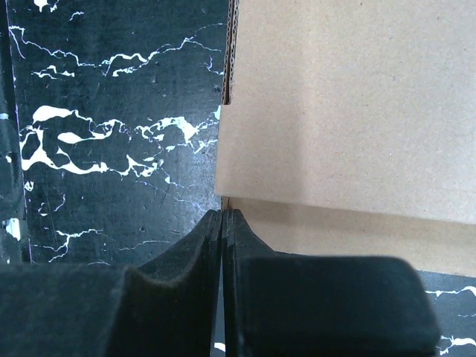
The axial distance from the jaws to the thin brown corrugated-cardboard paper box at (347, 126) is 0.8 inches.
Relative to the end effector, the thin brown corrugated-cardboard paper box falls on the right.
